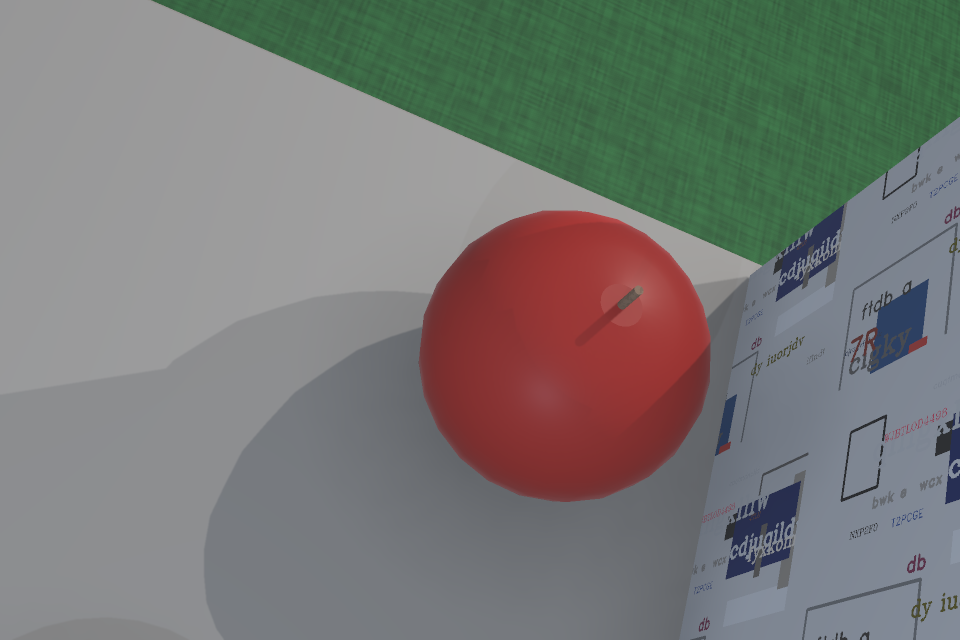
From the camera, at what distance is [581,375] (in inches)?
11.98

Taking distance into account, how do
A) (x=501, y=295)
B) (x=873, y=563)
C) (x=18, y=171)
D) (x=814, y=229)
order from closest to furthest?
(x=873, y=563)
(x=501, y=295)
(x=18, y=171)
(x=814, y=229)

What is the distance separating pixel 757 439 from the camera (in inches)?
14.52

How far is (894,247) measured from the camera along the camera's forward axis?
335 millimetres

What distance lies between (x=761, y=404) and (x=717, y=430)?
2.7 cm

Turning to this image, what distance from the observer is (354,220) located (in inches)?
15.06

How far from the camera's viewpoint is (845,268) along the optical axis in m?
0.358

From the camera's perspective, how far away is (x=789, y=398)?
1.179 feet

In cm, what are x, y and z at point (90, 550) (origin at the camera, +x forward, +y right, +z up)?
(31.9, -10.4, -6.2)

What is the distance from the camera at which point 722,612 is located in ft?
1.135

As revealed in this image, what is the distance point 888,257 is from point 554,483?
0.115 metres

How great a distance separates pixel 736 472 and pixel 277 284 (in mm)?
155

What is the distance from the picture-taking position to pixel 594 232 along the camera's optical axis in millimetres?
323

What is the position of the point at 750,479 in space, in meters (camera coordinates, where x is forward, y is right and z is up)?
(0.363, 0.082, -0.049)

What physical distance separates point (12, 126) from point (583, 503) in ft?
0.682

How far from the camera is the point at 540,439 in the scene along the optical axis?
0.310 m

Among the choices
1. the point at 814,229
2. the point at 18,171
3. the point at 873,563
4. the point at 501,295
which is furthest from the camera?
the point at 814,229

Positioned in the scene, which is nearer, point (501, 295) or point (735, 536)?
point (501, 295)

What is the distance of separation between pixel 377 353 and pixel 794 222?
0.992 m

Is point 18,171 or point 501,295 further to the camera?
point 18,171

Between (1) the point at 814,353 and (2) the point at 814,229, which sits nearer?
(1) the point at 814,353

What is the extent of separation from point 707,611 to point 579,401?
0.093 metres

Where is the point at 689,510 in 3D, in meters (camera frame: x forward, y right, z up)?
(0.384, 0.068, -0.061)
